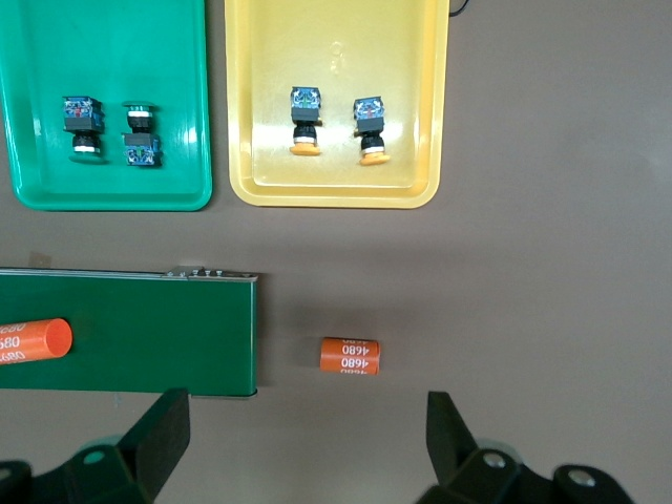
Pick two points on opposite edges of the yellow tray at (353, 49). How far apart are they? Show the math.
Physical size ≈ 26.7 cm
Edges: (228, 103), (443, 103)
Apparent size = 443 - 228 = 215 px
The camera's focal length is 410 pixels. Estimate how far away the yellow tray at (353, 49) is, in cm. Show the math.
Distance from the camera = focal length * physical size / apparent size = 410 * 26.7 / 215 = 50.9 cm
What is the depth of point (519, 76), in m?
0.518
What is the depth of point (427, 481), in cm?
61.6
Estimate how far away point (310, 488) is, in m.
0.616
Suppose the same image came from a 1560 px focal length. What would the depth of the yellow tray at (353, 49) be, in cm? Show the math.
Distance from the camera = focal length * physical size / apparent size = 1560 * 26.7 / 215 = 193.7 cm
